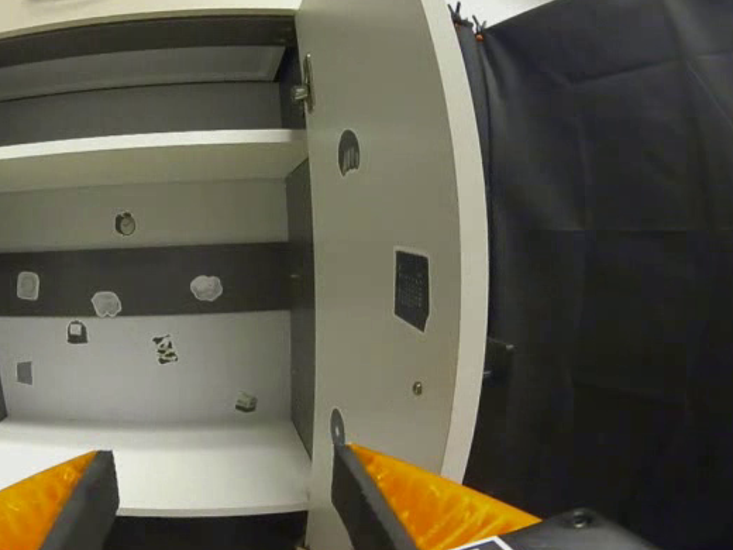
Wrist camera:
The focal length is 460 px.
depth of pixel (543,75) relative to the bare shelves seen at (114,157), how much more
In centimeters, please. Measured from the camera, pixel (543,75) sits behind the bare shelves seen at (114,157) by 65.6 cm.
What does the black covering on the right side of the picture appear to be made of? Fabric or thin plastic sheeting
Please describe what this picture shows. The picture shows an open, pale cabinet with empty shelves and small sticker-like patches on its back panel and door, beside a black hanging cover, with orange and black gripper fingers in the foreground.
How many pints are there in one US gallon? There are eight pints in one US gallon.
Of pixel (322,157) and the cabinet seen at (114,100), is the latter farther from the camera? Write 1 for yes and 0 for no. 1
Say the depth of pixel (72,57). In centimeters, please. From the viewpoint of this photo, pixel (72,57) is 40.1 cm away.
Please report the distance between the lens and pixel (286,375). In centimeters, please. Along the camera's viewing axis, pixel (286,375) is 75.4 cm out.
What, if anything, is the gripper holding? Nothing visible between its fingers
